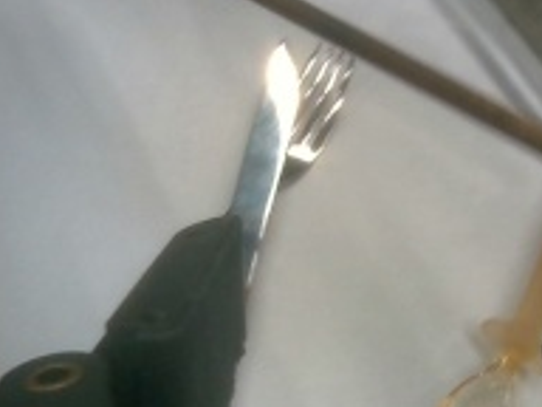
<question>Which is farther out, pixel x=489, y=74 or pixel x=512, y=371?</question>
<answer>pixel x=489, y=74</answer>
